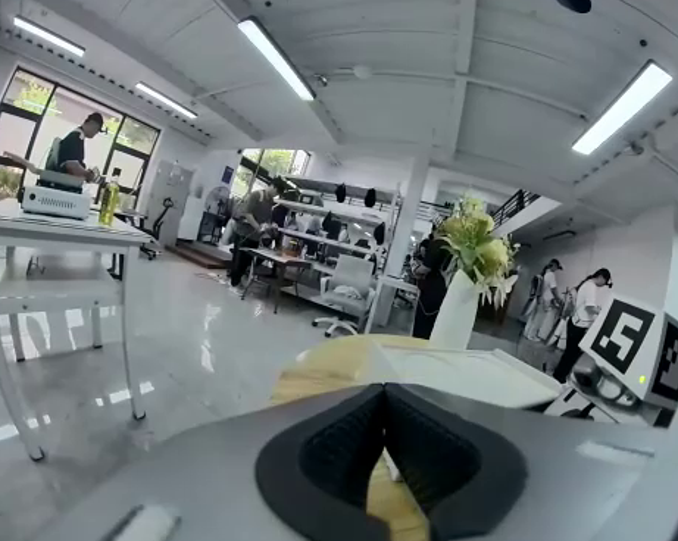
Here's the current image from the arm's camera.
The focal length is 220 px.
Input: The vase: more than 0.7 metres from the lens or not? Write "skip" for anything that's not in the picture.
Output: Nope
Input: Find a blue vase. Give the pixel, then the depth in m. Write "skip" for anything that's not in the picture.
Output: skip
